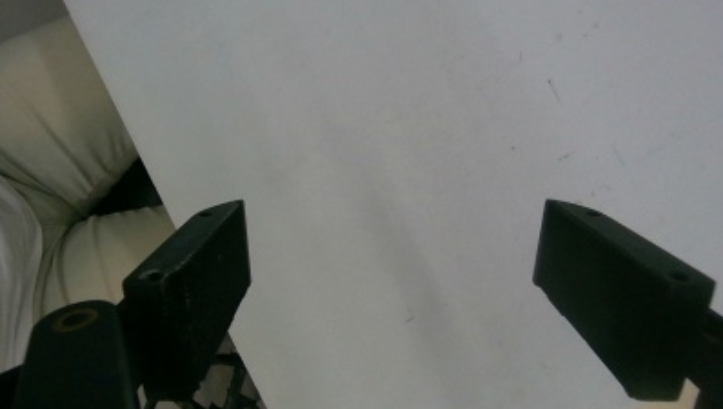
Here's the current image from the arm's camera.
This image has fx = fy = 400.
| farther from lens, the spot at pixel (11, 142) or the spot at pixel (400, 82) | the spot at pixel (11, 142) |
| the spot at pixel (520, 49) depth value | 0.228m |
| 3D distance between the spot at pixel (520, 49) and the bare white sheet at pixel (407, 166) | 0.094m |
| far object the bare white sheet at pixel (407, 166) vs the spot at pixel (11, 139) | the spot at pixel (11, 139) |
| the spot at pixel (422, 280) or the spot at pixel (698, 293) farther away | the spot at pixel (422, 280) |
